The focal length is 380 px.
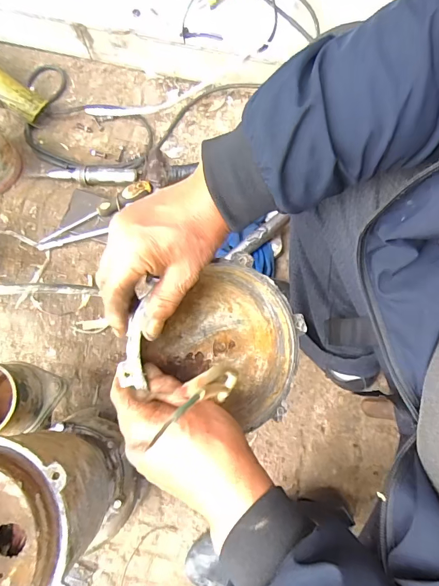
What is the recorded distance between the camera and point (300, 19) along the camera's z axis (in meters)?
0.776

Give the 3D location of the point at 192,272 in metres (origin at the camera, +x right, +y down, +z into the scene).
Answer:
(-0.022, -0.017, 0.316)

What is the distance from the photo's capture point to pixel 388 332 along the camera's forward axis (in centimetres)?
30.9

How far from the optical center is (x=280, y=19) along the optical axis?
0.729 meters

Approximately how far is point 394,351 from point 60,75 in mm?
875

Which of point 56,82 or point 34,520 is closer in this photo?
point 34,520

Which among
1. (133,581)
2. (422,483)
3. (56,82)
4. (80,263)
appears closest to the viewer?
(422,483)

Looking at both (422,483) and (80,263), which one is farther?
(80,263)

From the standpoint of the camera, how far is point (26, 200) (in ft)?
2.530

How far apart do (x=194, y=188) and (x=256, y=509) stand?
0.789 feet

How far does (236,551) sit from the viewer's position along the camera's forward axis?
24.5cm

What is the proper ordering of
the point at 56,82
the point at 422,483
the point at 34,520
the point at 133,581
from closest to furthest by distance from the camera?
the point at 422,483 < the point at 34,520 < the point at 133,581 < the point at 56,82

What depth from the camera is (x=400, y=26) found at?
0.261 m

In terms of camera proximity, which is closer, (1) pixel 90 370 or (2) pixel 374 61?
(2) pixel 374 61

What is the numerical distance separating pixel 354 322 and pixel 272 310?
4.41 inches

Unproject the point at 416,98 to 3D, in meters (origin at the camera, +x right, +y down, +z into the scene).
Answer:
(0.138, -0.136, 0.268)

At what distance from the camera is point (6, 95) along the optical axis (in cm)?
76.1

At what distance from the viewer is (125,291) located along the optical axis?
309mm

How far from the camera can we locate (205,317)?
42.6 cm

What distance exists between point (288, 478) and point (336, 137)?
21.76 inches

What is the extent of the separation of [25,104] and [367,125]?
733 mm

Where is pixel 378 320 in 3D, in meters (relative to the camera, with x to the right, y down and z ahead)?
(0.132, 0.023, 0.317)

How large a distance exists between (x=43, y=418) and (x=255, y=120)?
1.601 ft
